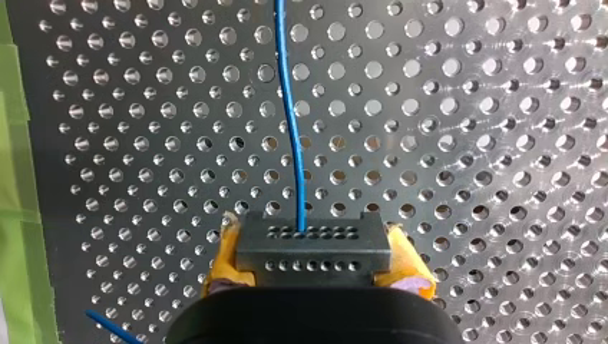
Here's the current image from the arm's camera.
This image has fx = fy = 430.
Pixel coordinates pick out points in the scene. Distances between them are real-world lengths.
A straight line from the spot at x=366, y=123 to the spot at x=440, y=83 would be 2 in long.
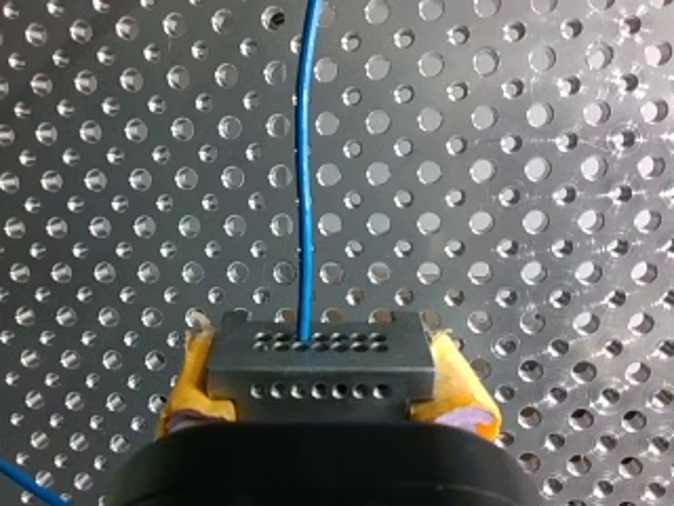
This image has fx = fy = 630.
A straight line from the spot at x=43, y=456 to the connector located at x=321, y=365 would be 9 in long.
